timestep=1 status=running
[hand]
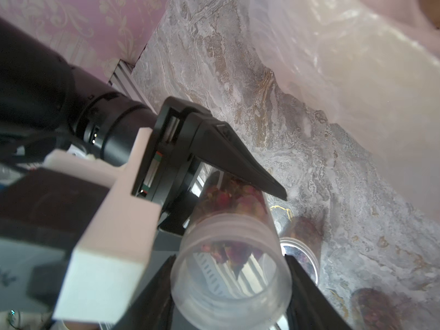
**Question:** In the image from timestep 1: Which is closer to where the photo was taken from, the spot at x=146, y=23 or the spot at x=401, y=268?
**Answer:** spot at x=401, y=268

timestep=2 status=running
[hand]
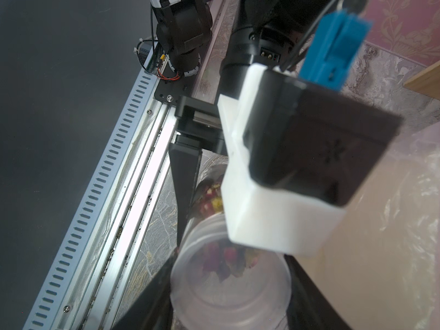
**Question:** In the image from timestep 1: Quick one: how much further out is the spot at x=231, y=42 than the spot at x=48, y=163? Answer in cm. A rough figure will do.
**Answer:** 31

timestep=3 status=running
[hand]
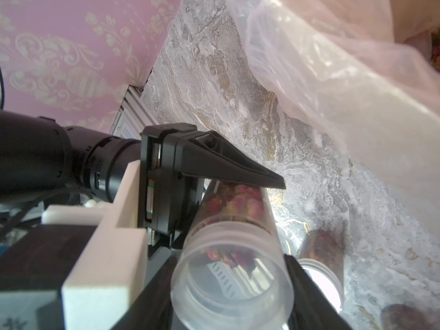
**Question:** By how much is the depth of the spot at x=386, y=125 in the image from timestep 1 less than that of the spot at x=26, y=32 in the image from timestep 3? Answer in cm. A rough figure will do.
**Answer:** 30

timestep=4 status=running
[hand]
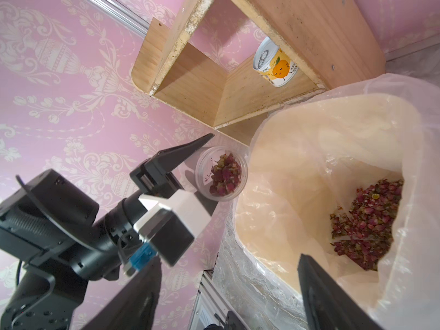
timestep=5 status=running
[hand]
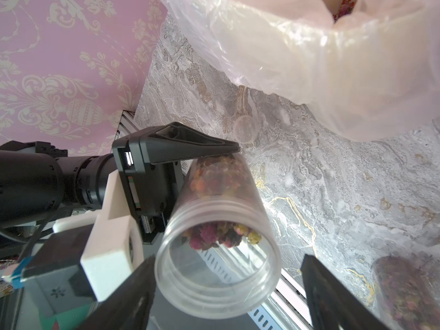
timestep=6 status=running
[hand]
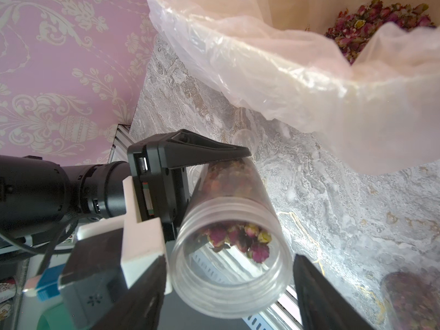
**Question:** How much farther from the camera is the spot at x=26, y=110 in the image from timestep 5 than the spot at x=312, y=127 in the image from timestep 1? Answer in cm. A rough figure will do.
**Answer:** 18

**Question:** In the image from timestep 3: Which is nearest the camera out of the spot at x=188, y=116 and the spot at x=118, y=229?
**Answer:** spot at x=118, y=229

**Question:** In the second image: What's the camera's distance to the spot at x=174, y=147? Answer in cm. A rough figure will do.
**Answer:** 15

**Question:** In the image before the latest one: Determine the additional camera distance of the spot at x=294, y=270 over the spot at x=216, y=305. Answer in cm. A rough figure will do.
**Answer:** 23

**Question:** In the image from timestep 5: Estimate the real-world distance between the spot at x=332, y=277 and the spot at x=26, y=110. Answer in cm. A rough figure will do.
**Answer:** 71

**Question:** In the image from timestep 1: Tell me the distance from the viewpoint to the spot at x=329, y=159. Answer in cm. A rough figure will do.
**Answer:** 30

